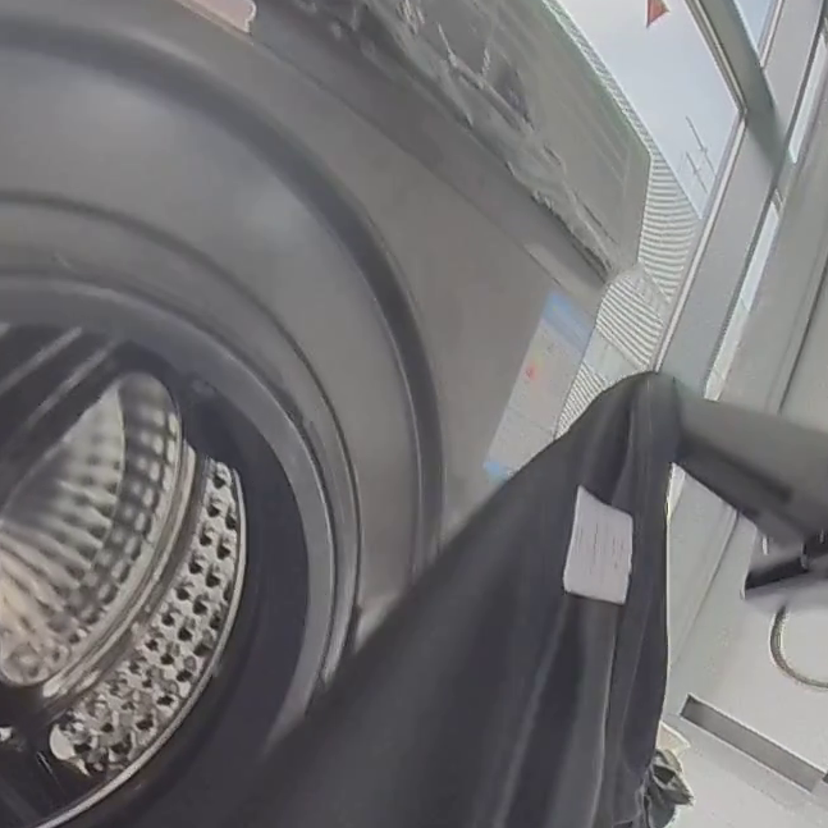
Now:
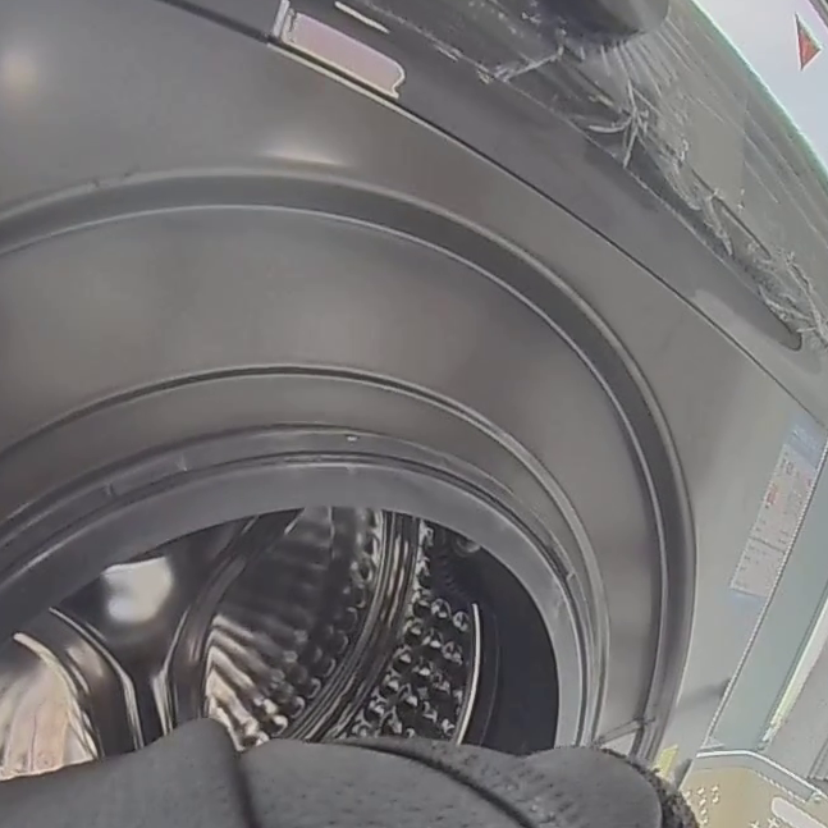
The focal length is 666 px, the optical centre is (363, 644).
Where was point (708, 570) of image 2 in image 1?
[465, 440]
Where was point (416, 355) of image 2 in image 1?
[138, 190]
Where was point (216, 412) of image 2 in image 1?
out of view
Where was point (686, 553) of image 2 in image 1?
[439, 419]
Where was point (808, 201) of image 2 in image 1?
[567, 95]
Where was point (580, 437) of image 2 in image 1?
[314, 286]
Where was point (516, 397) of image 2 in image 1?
[243, 240]
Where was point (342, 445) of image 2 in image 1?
[60, 270]
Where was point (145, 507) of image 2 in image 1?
out of view
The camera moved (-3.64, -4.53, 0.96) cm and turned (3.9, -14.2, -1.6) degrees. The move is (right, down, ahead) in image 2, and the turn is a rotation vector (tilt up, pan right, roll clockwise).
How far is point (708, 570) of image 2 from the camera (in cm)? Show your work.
In image 1: (465, 440)
Lens distortion: too large to triangulate
Depth ≈ 31.8 cm
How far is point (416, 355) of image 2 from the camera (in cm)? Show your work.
In image 1: (138, 190)
Lens distortion: too large to triangulate
Depth ≈ 19.2 cm
